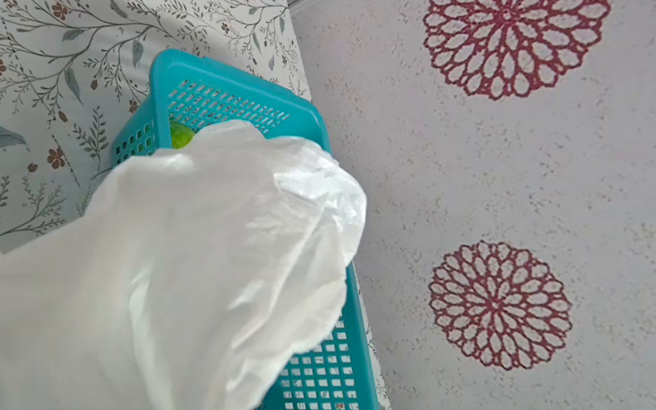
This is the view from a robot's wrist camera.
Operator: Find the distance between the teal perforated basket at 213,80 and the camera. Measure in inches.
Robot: Looks like 14.9 in.
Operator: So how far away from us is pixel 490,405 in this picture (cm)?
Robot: Estimated at 78.4 cm.
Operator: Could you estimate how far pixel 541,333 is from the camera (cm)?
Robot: 74.2 cm from the camera.
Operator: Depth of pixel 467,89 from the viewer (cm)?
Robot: 74.3 cm.
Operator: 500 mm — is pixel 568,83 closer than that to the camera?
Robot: No.
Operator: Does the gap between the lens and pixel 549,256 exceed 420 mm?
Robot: Yes.
